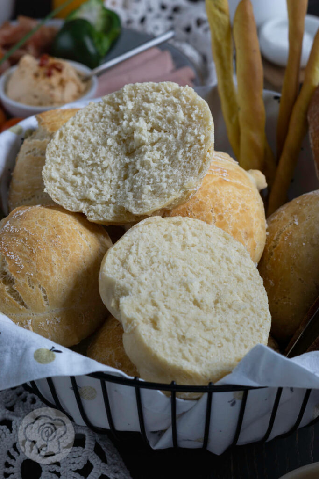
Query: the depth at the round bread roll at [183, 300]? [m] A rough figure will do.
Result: 0.42 metres.
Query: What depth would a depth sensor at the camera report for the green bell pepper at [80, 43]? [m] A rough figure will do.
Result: 0.69 metres.
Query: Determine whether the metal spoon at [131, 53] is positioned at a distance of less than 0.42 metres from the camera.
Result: No.
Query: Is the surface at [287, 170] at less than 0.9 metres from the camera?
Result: Yes.
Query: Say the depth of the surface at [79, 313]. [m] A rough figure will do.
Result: 0.44 metres.
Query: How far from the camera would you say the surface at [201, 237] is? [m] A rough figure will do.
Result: 0.44 metres.
